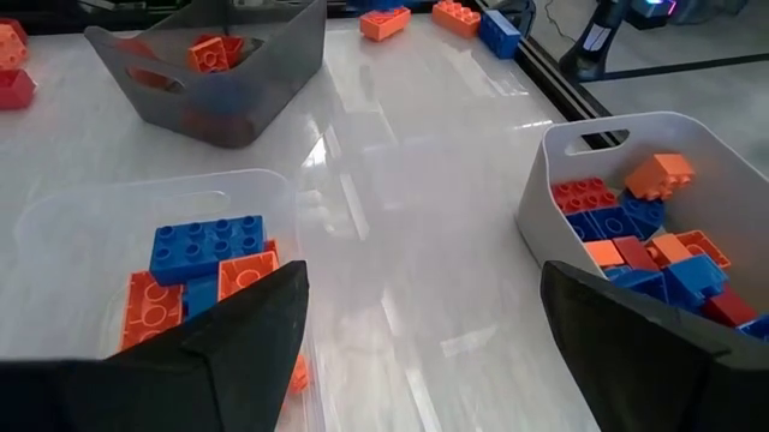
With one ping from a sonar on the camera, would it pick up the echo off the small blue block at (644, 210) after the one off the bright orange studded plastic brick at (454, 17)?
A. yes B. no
B
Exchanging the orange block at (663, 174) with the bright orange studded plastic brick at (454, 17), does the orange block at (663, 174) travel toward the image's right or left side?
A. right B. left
B
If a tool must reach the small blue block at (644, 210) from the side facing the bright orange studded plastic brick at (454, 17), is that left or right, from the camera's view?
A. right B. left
B
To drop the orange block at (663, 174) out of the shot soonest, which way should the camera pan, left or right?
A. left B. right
A
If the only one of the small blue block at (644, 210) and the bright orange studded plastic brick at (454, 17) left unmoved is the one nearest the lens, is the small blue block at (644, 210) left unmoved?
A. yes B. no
A
